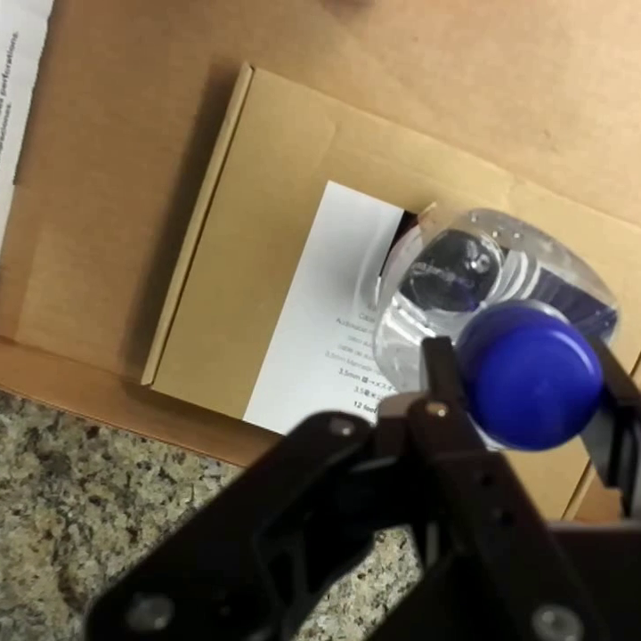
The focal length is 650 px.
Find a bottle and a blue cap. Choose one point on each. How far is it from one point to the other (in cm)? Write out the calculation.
Bottle: pixel (489, 261), depth ≈ 20.4 cm
Blue cap: pixel (528, 359), depth ≈ 14.7 cm
Offset in the image plane ≈ 2.7 cm
Depth offset = 20.4 − 14.7 = 5.7 cm
Total distance = √(offset in the image plane² + depth offset²) = √(2.7² + 5.7²) = 6.3 cm
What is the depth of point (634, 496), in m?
0.130
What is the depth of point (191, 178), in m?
0.326
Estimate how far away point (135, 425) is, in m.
0.316
